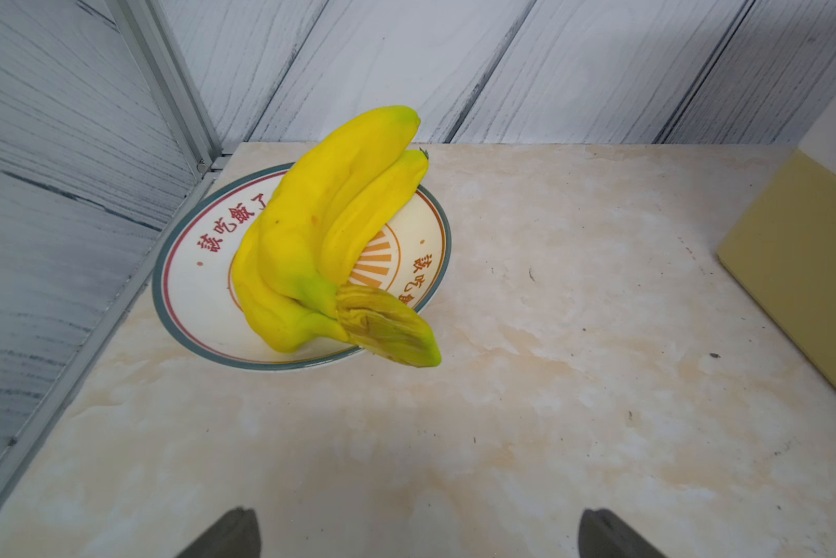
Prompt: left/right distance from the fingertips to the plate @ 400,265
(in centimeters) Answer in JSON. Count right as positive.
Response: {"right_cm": -0.4}

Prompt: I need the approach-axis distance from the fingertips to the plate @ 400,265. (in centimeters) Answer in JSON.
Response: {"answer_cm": 17.5}

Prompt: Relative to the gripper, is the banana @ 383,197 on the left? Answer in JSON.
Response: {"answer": true}

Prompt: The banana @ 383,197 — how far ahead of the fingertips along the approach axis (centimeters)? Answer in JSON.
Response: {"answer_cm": 19.3}

